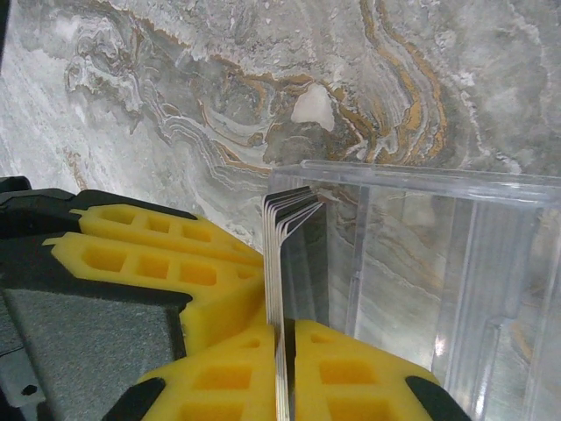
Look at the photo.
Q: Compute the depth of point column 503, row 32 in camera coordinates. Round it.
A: Depth: 11cm.
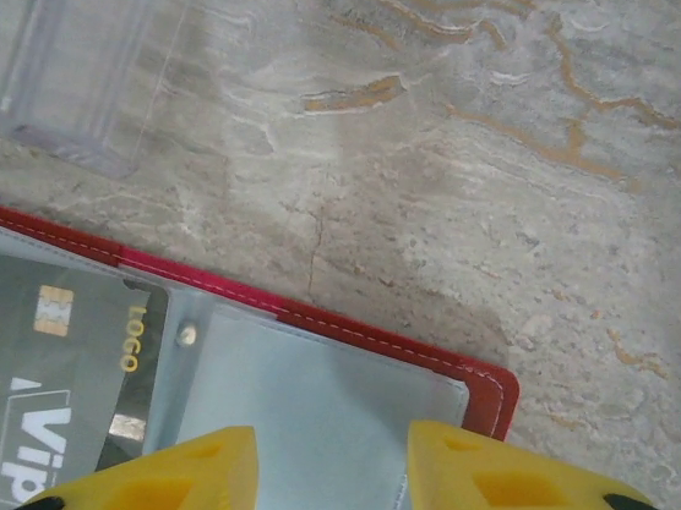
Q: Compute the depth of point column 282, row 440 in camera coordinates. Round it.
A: Depth: 12cm.
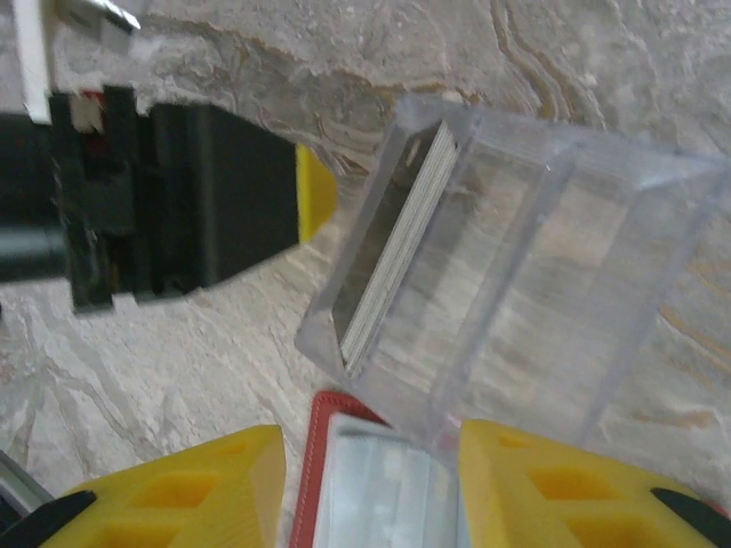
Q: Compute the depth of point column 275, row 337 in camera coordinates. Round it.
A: Depth: 23cm.
